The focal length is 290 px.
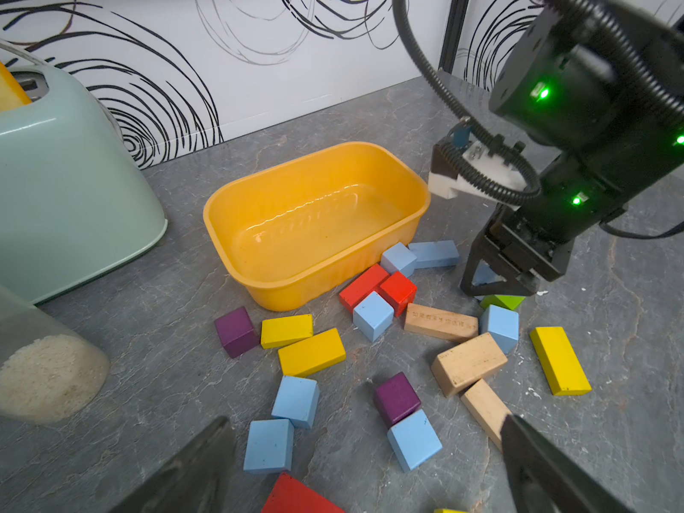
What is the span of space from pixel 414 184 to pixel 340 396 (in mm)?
249

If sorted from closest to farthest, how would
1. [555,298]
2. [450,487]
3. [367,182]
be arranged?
[450,487]
[555,298]
[367,182]

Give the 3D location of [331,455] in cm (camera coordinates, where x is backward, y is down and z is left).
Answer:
(-23.8, 15.4, 0.8)

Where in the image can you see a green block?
(502,301)

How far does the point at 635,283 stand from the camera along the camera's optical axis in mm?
327

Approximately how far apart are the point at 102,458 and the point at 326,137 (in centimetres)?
49.6

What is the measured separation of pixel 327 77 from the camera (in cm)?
62.1

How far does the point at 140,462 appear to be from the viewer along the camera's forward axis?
24.3 centimetres

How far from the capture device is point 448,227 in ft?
1.294

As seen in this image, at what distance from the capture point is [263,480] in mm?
230

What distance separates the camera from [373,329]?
275mm

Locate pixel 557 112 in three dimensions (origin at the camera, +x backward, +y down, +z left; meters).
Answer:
(-0.158, -0.079, -0.126)

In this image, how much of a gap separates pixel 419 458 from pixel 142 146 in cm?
58.2

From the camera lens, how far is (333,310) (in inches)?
12.62

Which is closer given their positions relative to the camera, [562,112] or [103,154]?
[562,112]

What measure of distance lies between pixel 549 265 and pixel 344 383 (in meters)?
0.203

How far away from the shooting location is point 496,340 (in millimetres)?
269

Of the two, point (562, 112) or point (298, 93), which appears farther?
point (298, 93)
